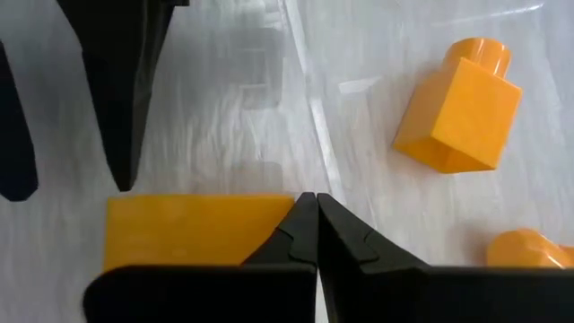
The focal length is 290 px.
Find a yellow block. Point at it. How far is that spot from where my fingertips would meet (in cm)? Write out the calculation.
Where the fingertips would meet: at (312, 210), depth ~ 10.9 cm
Yellow block: at (459, 116), depth ~ 11.5 cm
Forward = object depth - fingertip depth = 11.5 - 10.9 = 0.6 cm
Right of the fingertips ~ 5.9 cm
Down from the fingertips ~ -3.6 cm
Total distance = sqrt(forward**2 + right**2 + down**2) = sqrt(0.6**2 + 5.9**2 + (-3.6)**2) = 6.9 cm
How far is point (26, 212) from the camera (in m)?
0.121
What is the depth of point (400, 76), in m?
0.150
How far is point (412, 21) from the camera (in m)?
0.155
